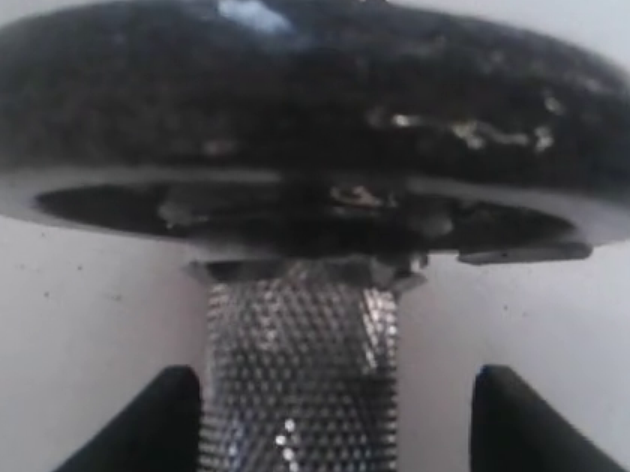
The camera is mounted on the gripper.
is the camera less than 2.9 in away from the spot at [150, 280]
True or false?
false
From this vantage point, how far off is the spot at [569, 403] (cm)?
~15.5 cm
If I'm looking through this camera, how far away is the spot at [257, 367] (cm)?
~8.8 cm
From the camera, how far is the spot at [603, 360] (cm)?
~15.8 cm
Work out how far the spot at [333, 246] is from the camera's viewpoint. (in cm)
~8.5 cm
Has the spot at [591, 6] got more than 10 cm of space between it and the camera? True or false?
true
